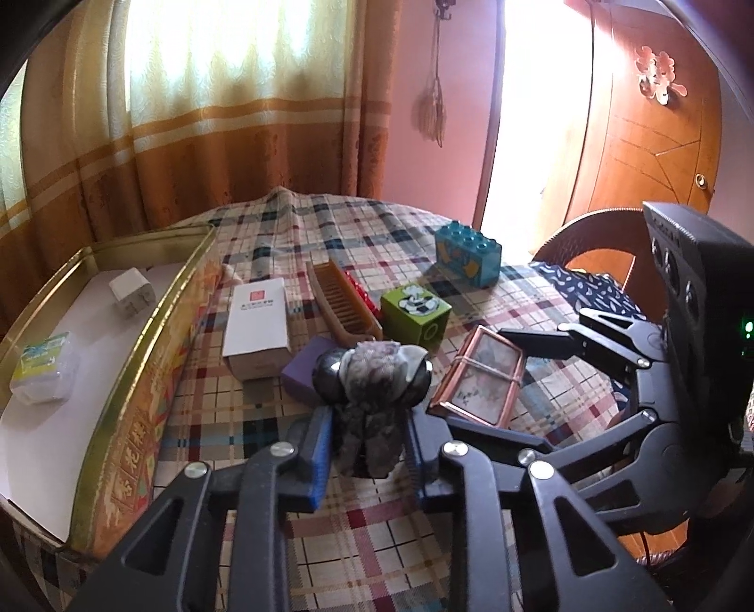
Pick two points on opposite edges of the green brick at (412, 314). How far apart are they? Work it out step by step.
Real size ≈ 4.7 cm
Opposite edges: (381, 305), (446, 324)
Apparent size = √((446 - 381)² + (324 - 305)²) = 68 px
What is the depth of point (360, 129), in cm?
56.8
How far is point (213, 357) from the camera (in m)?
0.18
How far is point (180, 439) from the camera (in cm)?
13.2
